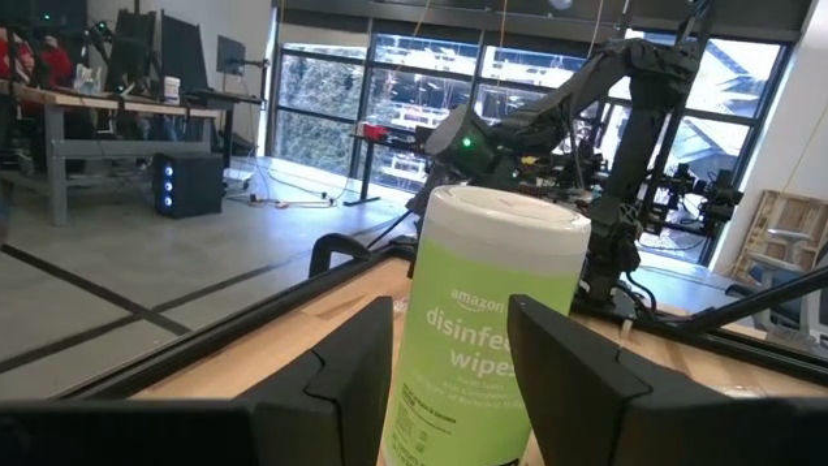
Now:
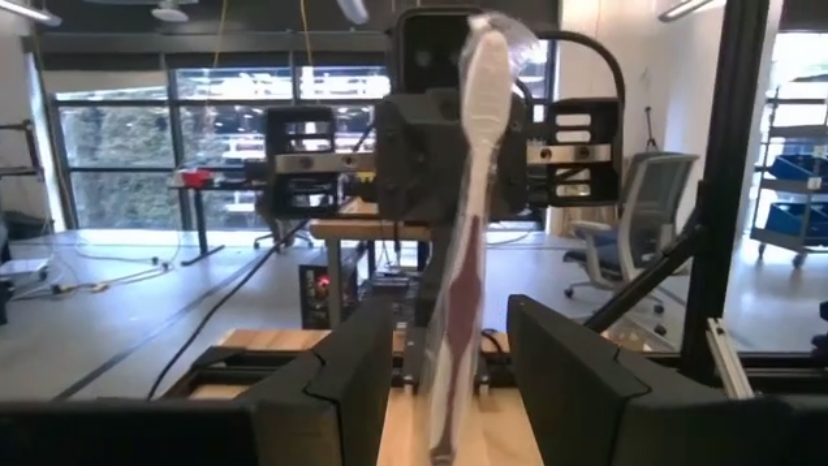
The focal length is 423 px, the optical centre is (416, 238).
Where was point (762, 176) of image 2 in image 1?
out of view
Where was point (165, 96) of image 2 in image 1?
[364, 56]
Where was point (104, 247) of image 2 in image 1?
[289, 176]
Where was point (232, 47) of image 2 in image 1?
[433, 19]
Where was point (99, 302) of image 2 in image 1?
[280, 216]
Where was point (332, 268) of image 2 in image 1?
hidden
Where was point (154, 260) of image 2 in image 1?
[323, 195]
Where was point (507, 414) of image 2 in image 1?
[646, 347]
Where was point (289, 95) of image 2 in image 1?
[471, 72]
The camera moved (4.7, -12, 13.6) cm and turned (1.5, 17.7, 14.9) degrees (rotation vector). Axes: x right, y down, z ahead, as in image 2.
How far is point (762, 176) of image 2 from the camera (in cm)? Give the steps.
In image 1: out of view, so can't triangulate
Depth by eye ≈ 385.8 cm
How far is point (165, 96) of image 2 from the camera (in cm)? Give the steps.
In image 1: (364, 56)
Lens distortion: small
Without the rotation = (364, 56) rotated by (-1.5, -17.7, -14.9) degrees = (174, 89)
Disparity in x = 174 − 165 = 9 px, too small to triangulate
Depth by eye ≈ 453.7 cm
